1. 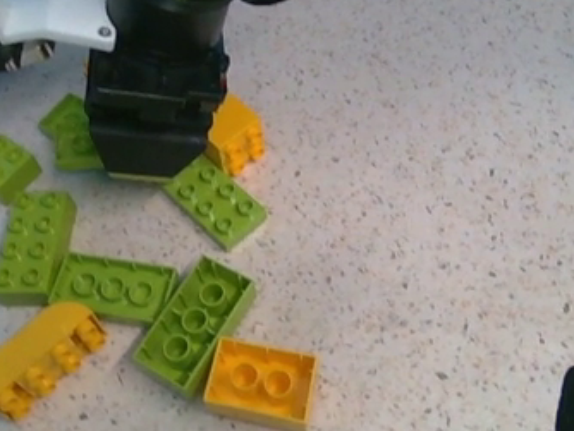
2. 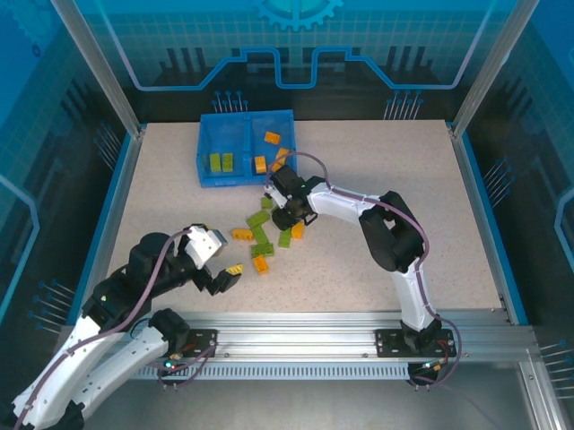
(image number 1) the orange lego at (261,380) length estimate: 1.9 inches
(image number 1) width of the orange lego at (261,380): 1.3 inches
